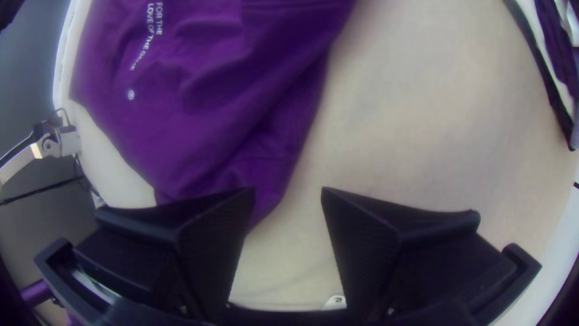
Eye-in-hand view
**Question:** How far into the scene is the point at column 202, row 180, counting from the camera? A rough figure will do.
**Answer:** The depth is 13 cm.

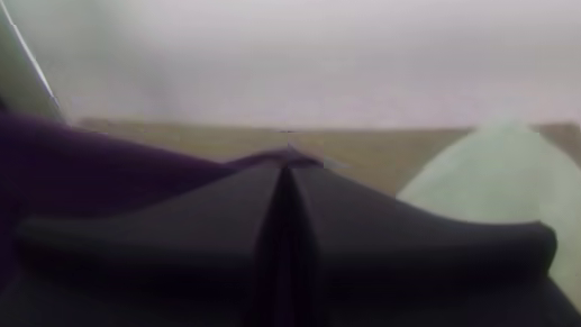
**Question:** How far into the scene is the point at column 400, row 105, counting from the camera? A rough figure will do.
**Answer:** The depth is 79 cm.

